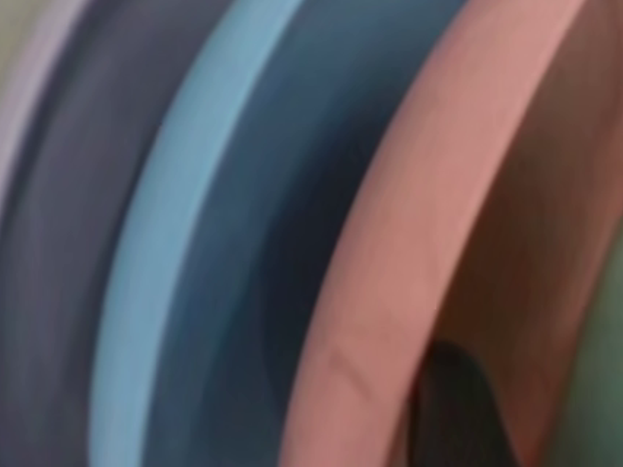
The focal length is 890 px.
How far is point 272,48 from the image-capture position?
137 mm

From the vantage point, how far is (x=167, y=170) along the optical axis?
5.54 inches

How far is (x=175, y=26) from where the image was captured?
171 mm

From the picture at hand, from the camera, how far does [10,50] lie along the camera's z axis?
19.1cm

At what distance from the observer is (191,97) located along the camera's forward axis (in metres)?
0.143

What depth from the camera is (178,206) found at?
0.137 metres

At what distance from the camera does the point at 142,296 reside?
0.453 ft
